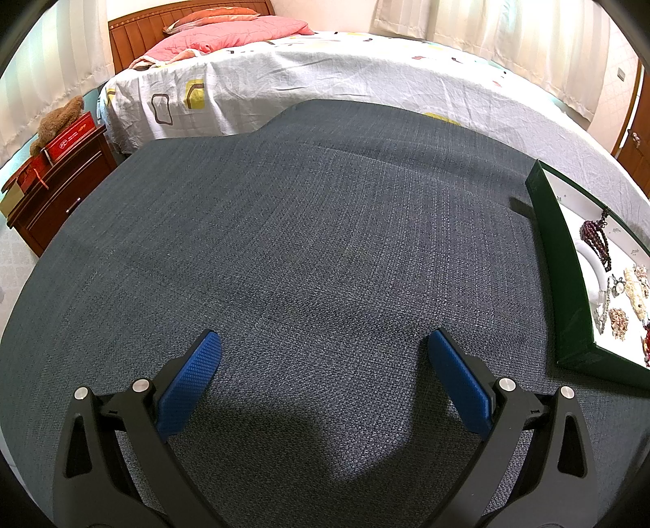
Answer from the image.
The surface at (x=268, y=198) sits 17 cm from the camera.
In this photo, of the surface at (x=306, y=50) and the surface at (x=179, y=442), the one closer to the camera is the surface at (x=179, y=442).
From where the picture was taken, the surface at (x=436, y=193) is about 18 cm away.
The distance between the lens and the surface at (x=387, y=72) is 32 cm.
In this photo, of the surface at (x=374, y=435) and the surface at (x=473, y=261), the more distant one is the surface at (x=473, y=261).
